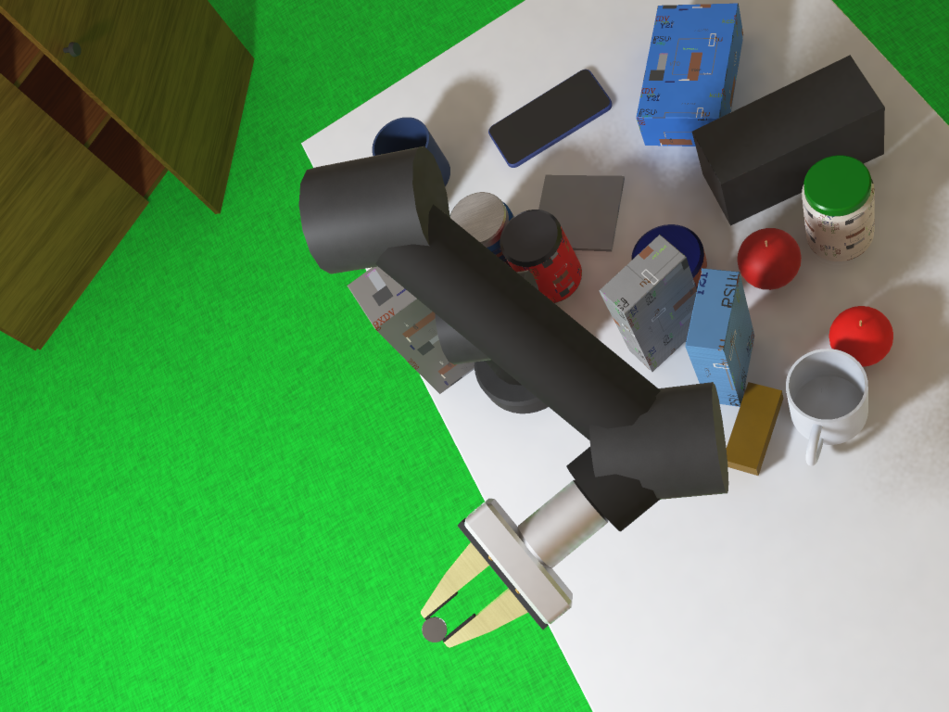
Of the spot at (x=341, y=111) and the spot at (x=831, y=391), the one sitting further away is the spot at (x=341, y=111).
The camera is separated from the spot at (x=462, y=215) by 133 centimetres.
The box @ (x=652, y=302) appears at a camera distance of 117 centimetres.
The z-distance from the camera to the coin @ (x=434, y=629) is 92 centimetres.
Measured from the camera, the spot at (x=544, y=310) is 88 centimetres away.
Looking through the camera, the spot at (x=742, y=445) is about 120 centimetres away.
